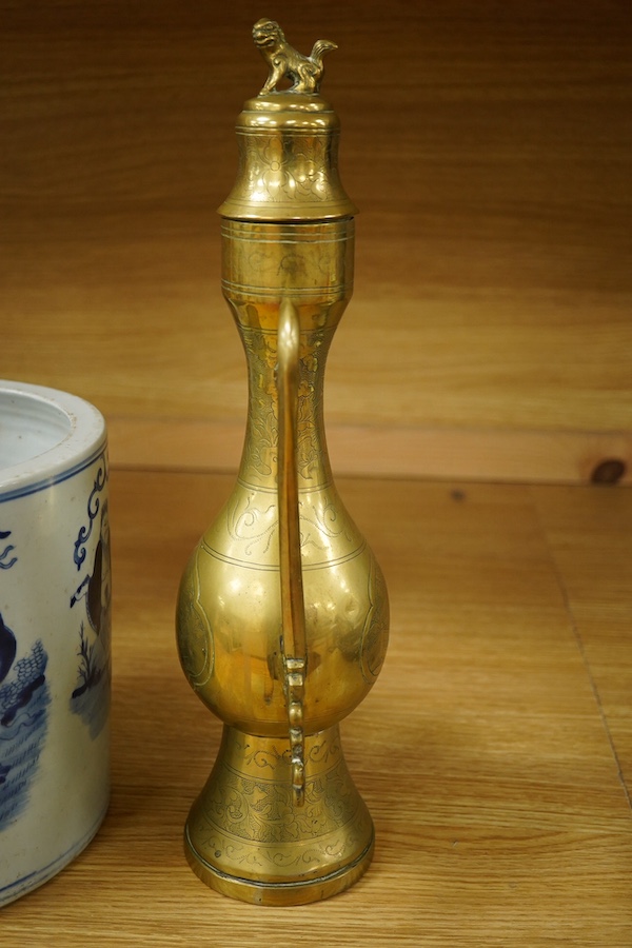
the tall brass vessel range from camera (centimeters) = 72.4
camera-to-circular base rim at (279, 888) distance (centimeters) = 79.9
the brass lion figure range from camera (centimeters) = 74.6
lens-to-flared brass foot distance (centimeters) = 80.3
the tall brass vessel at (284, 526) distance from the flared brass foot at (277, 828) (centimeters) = 15.8
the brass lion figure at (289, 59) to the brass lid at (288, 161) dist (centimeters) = 4.9
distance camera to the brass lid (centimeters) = 72.8
